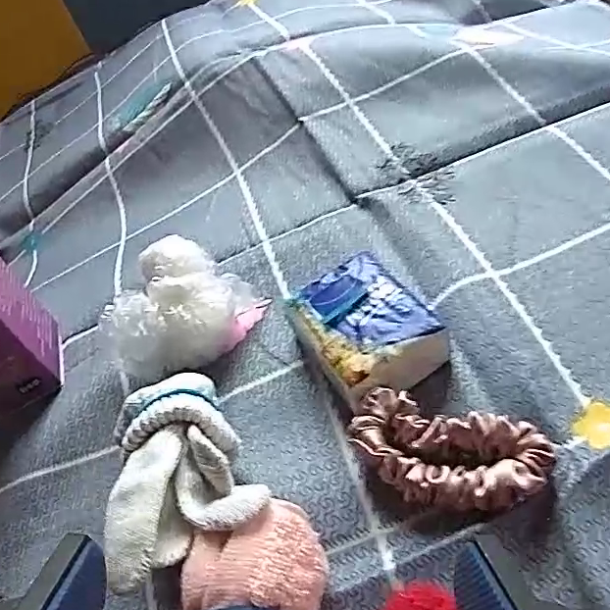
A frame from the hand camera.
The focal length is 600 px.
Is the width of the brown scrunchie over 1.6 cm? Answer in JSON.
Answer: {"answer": true}
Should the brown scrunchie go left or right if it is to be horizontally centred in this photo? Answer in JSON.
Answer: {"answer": "left"}
